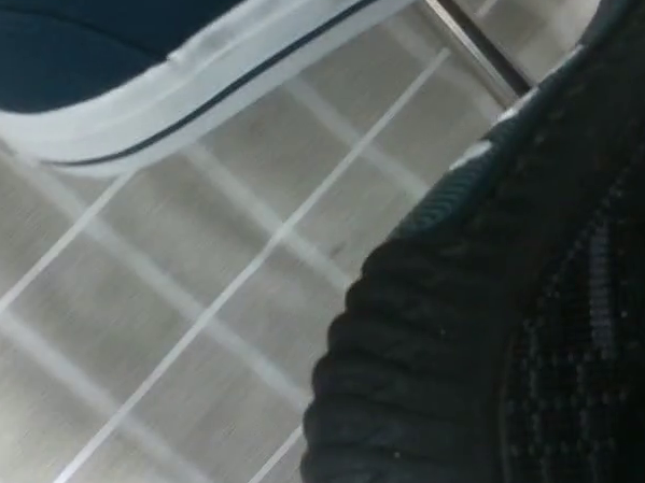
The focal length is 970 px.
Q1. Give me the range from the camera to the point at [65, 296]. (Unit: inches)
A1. 12.0

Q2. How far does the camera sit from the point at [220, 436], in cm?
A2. 31.7

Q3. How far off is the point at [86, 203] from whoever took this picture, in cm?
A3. 30.9

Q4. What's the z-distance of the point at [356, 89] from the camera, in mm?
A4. 333

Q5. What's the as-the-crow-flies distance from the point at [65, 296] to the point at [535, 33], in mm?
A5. 199

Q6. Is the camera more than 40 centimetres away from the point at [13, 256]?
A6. no

